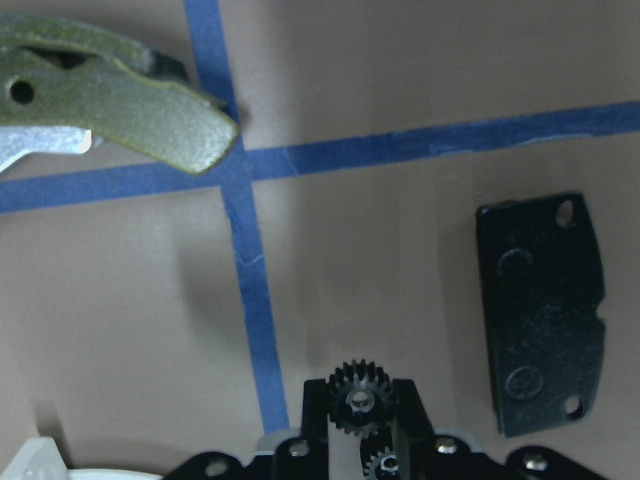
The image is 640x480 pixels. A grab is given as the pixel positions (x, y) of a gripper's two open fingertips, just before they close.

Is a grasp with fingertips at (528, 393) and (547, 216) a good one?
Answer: No

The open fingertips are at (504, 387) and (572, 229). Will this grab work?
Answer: No

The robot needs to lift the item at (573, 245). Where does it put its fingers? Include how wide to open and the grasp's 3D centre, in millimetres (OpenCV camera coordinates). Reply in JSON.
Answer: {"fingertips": [[450, 329], [622, 294]], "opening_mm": 65, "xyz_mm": [78, 26, 170]}

